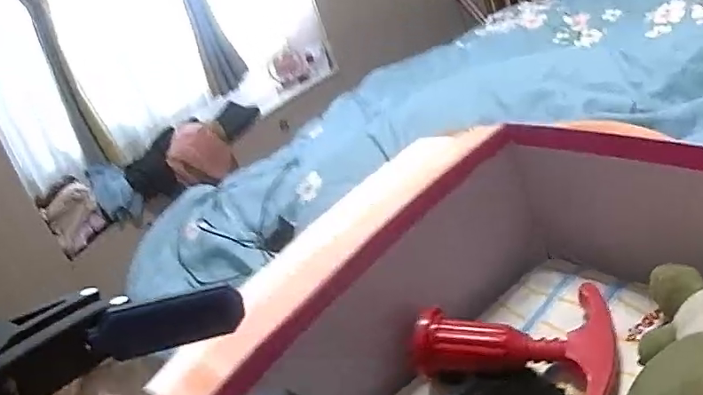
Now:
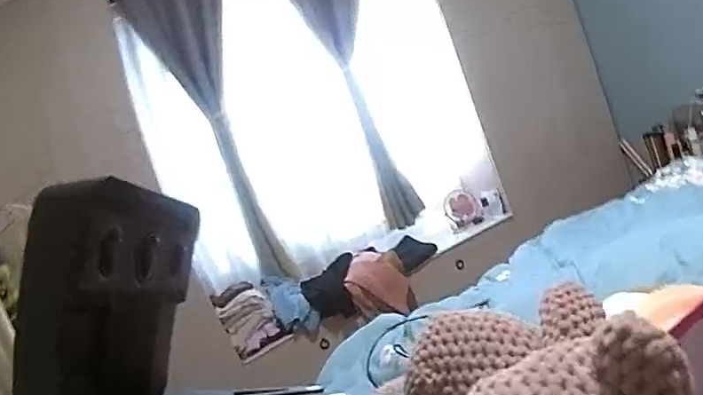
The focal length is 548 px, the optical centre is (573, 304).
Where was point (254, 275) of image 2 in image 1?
[77, 167]
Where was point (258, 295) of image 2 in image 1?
[82, 187]
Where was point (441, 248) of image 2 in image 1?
[264, 110]
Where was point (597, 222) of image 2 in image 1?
[419, 69]
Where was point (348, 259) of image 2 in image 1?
[171, 134]
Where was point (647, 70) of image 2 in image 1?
out of view
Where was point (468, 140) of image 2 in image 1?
out of view
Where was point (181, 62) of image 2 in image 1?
out of view
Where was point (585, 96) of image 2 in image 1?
out of view
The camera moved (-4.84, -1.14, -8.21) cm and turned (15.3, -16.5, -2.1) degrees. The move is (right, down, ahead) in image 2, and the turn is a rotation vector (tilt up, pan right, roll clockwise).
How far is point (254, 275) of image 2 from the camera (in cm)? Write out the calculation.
Same point in image 1: (77, 167)
Lens distortion: too large to triangulate
Depth by eye ≈ 216.8 cm
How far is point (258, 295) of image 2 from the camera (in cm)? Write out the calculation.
Same point in image 1: (82, 187)
Lens distortion: too large to triangulate
Depth by eye ≈ 199.3 cm
